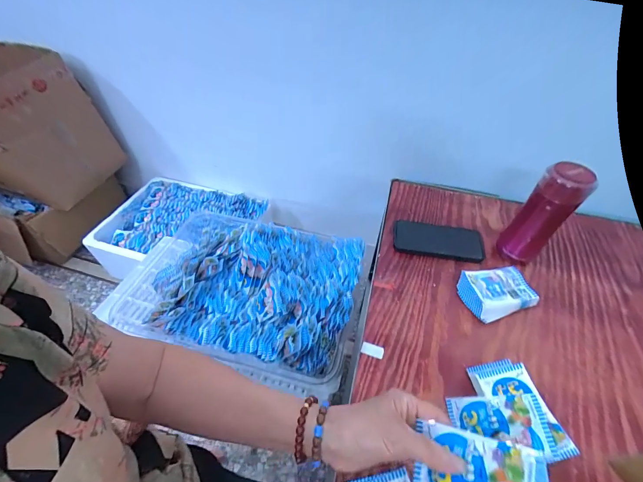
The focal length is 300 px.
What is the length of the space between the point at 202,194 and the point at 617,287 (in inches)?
51.65

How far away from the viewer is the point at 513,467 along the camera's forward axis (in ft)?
0.776

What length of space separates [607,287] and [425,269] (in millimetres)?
324

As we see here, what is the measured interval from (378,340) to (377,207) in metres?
0.891

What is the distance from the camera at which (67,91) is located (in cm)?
101.5

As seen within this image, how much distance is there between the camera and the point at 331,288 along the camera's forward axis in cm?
59.4

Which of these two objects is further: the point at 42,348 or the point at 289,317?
the point at 289,317

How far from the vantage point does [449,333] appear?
0.464m

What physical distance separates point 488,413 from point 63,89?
4.714 feet

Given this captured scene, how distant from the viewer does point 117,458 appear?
21.8cm

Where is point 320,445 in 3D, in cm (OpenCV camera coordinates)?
(-0.1, 18.9, 27.5)

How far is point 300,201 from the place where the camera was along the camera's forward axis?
1.276 m

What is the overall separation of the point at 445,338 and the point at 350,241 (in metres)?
0.297

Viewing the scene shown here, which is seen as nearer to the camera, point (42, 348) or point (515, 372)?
point (42, 348)

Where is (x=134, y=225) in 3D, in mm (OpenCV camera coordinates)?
(-725, -58, 1161)

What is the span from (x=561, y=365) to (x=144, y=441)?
0.587 m

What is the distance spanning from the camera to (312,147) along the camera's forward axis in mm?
937

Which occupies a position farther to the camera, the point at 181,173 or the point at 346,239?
the point at 181,173

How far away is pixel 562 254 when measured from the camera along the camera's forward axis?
57.4 cm

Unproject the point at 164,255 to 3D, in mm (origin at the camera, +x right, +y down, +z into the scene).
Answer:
(-435, 40, 826)

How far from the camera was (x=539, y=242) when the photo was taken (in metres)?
0.523

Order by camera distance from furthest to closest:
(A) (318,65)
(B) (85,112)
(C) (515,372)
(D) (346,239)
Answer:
(B) (85,112) > (D) (346,239) > (A) (318,65) > (C) (515,372)

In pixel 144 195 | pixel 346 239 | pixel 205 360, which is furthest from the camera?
pixel 144 195
